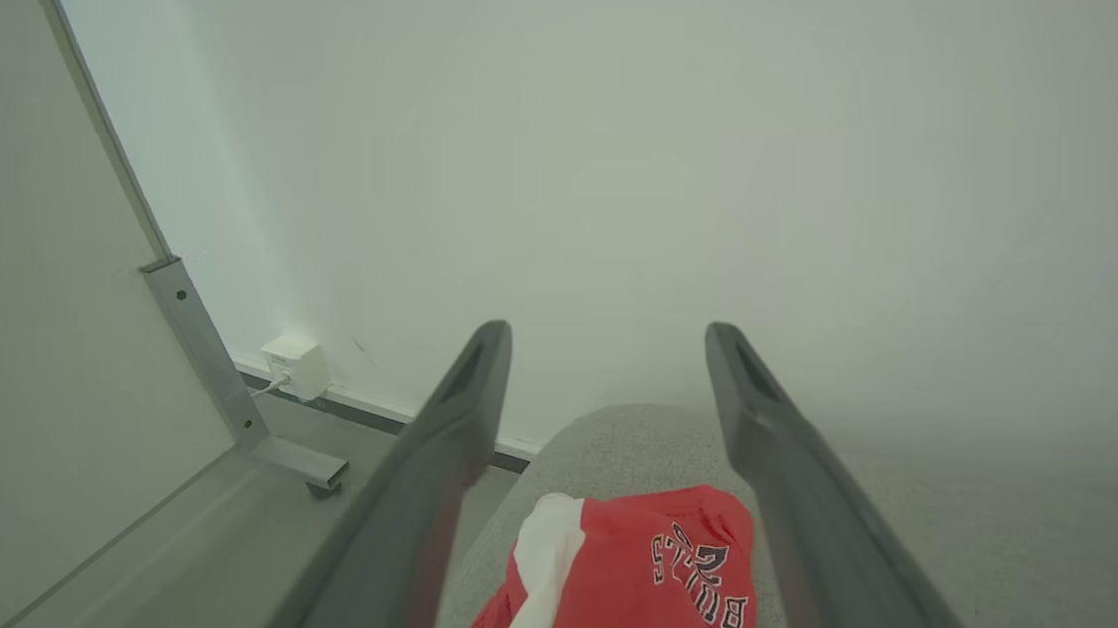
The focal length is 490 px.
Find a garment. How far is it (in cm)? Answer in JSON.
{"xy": [641, 583], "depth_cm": 21.2}
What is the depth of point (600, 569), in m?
0.217
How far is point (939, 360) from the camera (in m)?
0.422
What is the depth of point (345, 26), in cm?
51.2
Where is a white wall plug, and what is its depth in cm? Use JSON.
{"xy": [295, 364], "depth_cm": 76.5}
